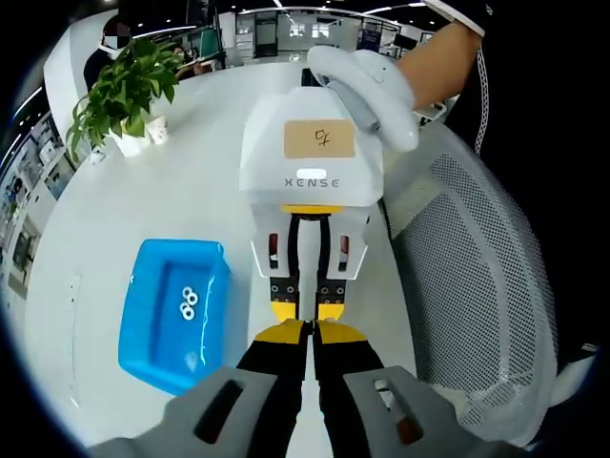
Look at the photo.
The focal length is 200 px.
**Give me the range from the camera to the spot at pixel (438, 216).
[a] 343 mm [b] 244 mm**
[b]

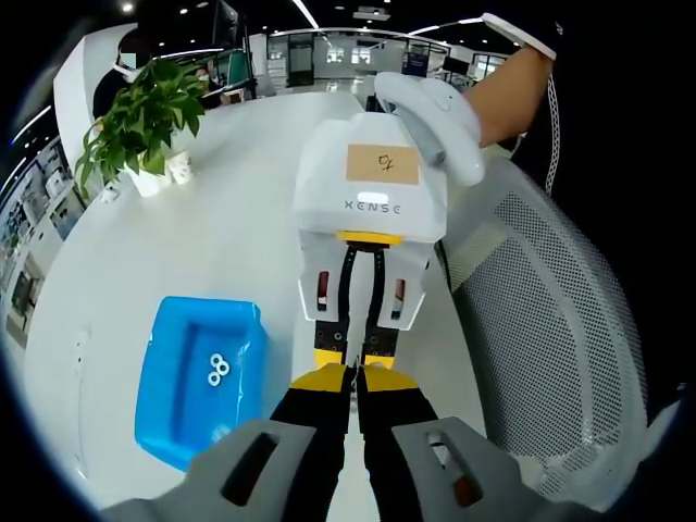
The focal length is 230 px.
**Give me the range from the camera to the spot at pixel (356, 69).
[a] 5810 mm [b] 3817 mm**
[b]

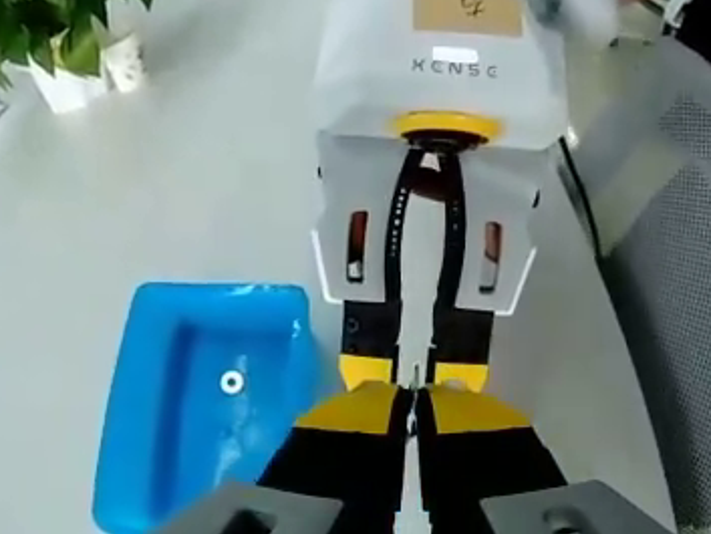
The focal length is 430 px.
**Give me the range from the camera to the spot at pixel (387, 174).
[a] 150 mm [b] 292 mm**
[a]

